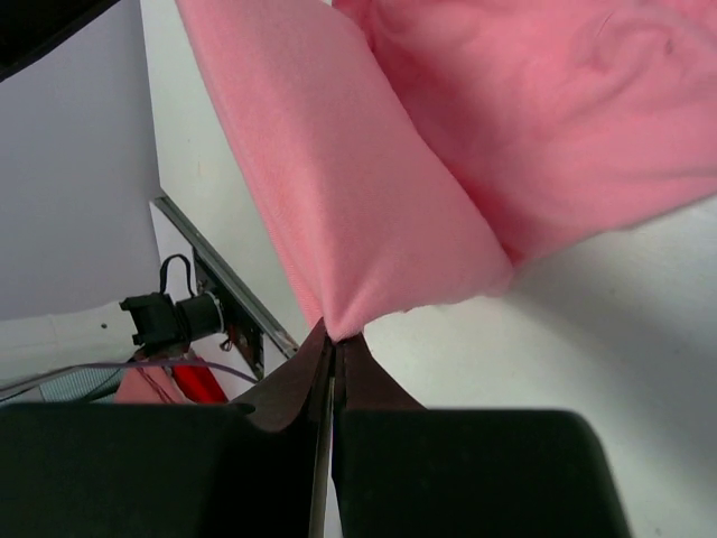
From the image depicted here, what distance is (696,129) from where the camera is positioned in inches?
6.12

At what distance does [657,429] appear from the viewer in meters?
0.210

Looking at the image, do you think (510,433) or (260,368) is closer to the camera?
(510,433)

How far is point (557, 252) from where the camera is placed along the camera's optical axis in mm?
227

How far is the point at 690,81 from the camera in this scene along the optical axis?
0.150 metres

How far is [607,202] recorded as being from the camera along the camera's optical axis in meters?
0.187

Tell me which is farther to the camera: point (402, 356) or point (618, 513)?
point (402, 356)

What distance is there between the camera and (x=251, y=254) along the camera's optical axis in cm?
53.6

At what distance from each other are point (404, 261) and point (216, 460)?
11.6 cm

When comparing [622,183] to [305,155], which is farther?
[622,183]

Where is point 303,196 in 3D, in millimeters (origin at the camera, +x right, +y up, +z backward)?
(-17, 24, -135)

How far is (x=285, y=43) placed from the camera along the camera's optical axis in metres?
0.146

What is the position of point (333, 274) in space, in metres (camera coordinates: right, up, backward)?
(-0.007, 0.001, -0.128)

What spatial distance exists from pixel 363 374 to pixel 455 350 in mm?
225

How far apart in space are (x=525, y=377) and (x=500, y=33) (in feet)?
0.618

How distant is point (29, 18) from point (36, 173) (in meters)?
0.651

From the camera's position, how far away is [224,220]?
1.895 ft

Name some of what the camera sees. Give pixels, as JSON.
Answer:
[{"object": "cloth", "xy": [370, 179]}]
